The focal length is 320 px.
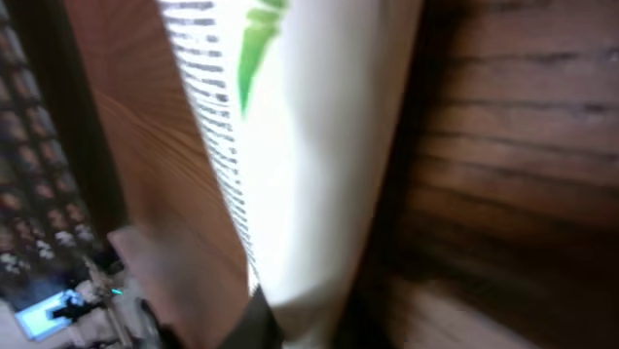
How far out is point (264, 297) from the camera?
7.4 cm

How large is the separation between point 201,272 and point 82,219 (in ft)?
0.766

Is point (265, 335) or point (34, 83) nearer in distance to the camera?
point (265, 335)

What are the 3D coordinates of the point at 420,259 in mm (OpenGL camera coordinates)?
(31, -24, -88)

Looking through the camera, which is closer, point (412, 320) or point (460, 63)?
point (460, 63)

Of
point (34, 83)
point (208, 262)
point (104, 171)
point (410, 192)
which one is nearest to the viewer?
point (410, 192)

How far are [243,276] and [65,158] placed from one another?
29.6 cm

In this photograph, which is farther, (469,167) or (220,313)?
(220,313)

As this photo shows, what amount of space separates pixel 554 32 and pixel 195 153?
16.9 cm

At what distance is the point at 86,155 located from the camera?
0.368 metres

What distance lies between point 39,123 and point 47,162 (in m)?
0.043

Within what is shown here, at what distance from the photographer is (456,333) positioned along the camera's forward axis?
86 mm

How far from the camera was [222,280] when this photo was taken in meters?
0.220

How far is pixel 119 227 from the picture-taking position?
429mm

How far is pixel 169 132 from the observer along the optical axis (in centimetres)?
20.2

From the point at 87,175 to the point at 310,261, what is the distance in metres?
0.410

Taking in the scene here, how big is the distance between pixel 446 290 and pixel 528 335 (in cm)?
1.9

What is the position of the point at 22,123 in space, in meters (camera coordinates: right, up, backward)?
(-0.290, 0.052, -0.314)

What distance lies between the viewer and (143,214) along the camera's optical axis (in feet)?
1.136

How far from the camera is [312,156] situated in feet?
0.198

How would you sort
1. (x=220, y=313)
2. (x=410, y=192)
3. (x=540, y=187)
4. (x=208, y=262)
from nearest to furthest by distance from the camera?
1. (x=540, y=187)
2. (x=410, y=192)
3. (x=208, y=262)
4. (x=220, y=313)

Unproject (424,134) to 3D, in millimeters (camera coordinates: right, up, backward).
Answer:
(27, 10, -75)

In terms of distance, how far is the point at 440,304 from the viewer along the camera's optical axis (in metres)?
0.087
